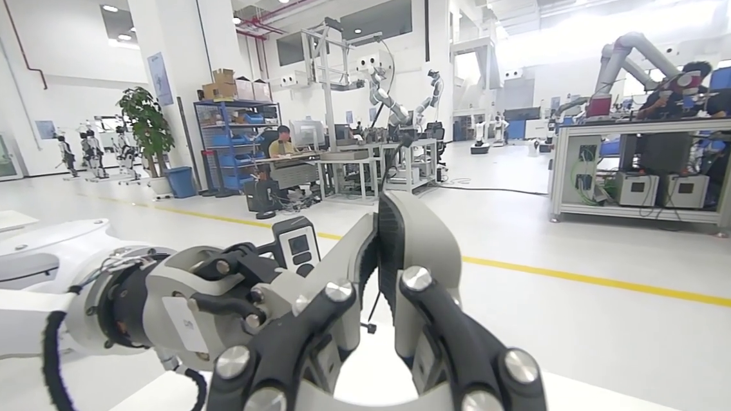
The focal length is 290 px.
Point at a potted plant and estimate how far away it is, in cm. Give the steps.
Location: (142, 110)
Endpoints: (138, 144), (170, 132)
Span in the image = sqrt((170 - 138)**2 + (144 - 132)**2) = 34 px
Actual span ~ 47.8 cm
Distance from the camera = focal length * actual span / span in the image = 290 * 47.8 / 34 = 407.7 cm
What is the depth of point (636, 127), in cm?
248.5
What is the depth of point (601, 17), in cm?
570.9
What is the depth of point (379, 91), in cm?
367.5
